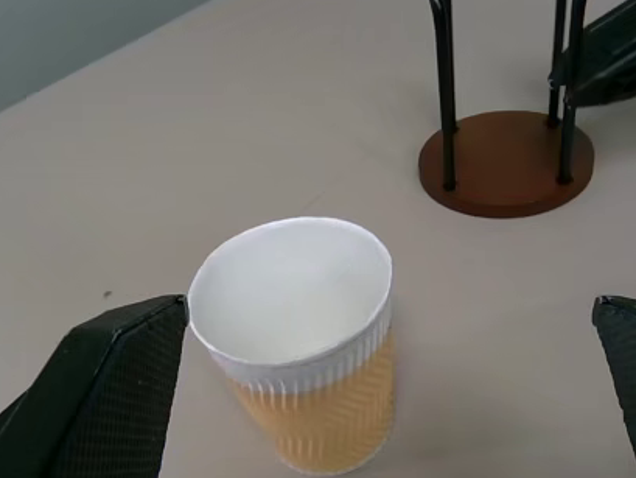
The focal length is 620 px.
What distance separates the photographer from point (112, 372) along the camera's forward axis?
72 mm

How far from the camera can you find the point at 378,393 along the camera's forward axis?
21.9 centimetres

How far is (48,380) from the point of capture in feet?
0.23

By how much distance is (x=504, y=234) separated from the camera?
33.6 centimetres

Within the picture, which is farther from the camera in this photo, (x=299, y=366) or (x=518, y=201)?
(x=518, y=201)

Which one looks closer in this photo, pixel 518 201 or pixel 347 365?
pixel 347 365

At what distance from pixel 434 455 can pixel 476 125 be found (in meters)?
0.24

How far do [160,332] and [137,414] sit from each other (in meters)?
0.01

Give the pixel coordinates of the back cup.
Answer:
(294, 343)

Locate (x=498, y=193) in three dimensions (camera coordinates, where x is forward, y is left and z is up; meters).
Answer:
(0.351, -0.103, 0.026)

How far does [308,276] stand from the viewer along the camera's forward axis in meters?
0.23

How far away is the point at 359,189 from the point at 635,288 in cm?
17.3

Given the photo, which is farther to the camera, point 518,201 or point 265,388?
point 518,201

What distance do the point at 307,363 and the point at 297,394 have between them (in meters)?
0.02

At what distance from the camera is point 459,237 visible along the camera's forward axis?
1.120 feet

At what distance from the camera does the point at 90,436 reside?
0.217ft

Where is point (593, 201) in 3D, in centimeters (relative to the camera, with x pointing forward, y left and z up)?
(33.8, -15.3, 2.1)

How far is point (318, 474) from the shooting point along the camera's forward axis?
245 millimetres
